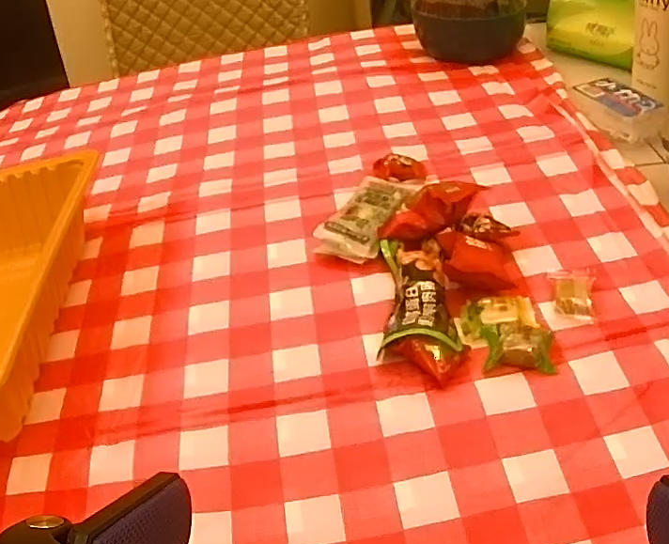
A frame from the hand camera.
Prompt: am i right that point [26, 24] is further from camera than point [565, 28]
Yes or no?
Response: yes

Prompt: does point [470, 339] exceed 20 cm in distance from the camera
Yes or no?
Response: yes

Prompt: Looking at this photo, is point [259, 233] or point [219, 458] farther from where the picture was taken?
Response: point [259, 233]

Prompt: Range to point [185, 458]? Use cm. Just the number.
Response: 37.1

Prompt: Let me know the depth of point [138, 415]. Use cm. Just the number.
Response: 40.3

